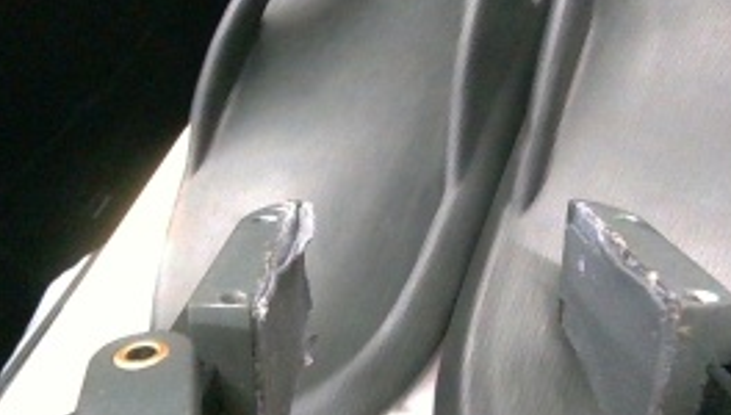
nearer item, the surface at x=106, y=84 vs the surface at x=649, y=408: surface at x=649, y=408
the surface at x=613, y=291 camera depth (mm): 86
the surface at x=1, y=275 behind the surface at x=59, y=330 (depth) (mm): 791
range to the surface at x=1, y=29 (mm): 1125
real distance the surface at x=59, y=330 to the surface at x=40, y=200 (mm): 931
